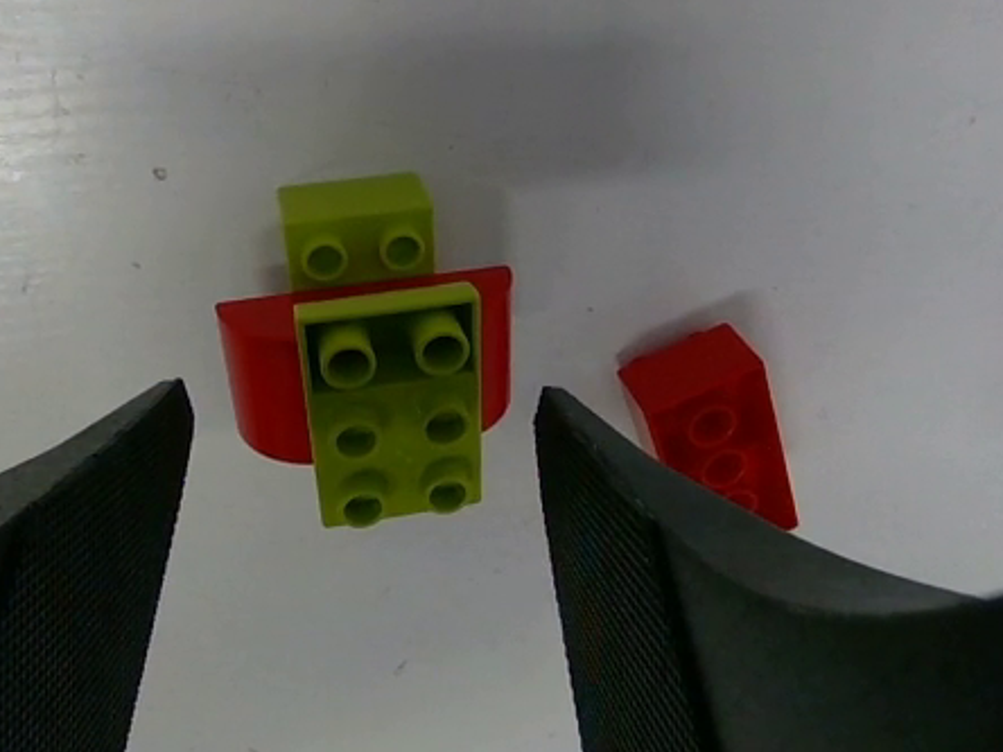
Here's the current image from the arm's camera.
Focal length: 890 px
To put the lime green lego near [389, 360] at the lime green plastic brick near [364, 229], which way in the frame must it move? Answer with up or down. Up
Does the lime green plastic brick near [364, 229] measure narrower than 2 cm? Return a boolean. False
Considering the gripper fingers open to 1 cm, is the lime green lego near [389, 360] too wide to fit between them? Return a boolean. True
